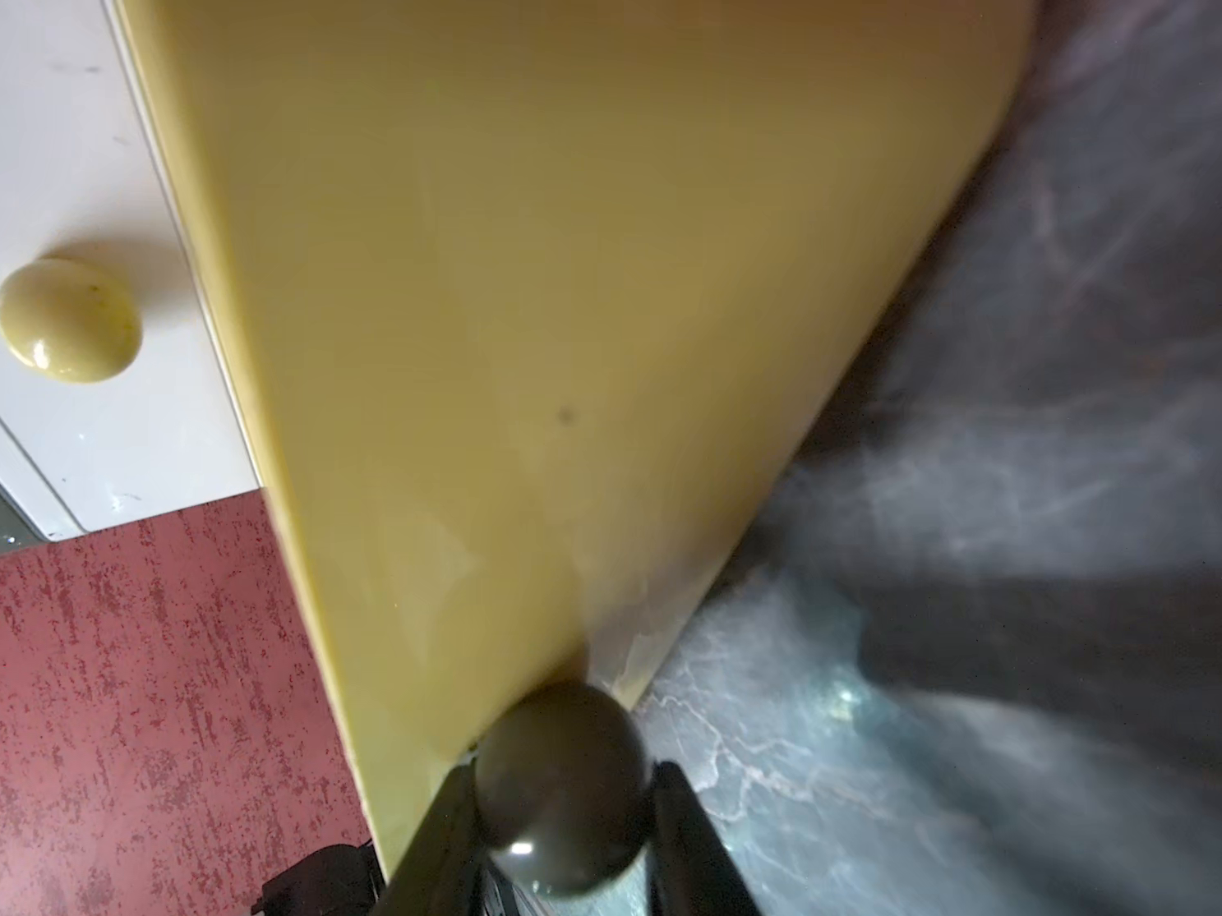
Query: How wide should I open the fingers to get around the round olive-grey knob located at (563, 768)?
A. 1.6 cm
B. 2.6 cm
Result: B
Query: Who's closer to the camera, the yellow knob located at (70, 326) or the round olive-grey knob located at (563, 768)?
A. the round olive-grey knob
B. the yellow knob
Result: A
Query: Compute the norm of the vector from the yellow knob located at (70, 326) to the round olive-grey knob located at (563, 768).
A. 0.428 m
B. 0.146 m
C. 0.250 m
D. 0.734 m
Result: B
